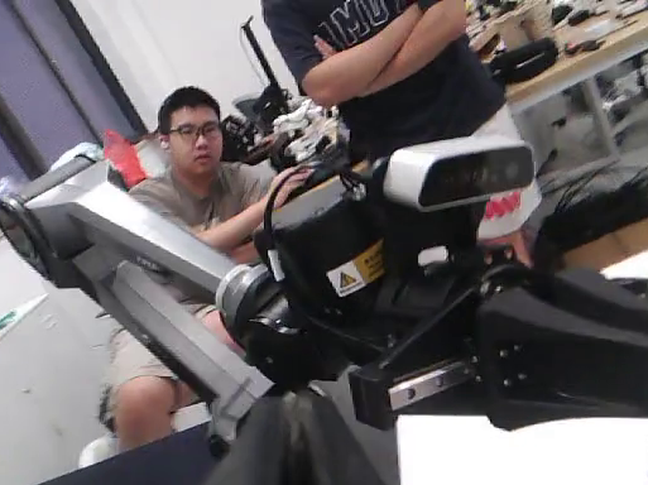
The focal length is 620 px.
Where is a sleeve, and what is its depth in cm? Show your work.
Position in the image: (293, 37)
Endpoints: (275, 45), (308, 26)
Span in pixels = sqrt((308 - 275)^2 + (45 - 26)^2) = 38 px
True span: about 7.7 cm
Depth = focal length * true span / span in pixels = 620 * 7.7 / 38 = 125.6 cm
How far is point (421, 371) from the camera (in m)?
0.26
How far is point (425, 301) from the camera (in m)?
0.28
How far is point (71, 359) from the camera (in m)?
2.10
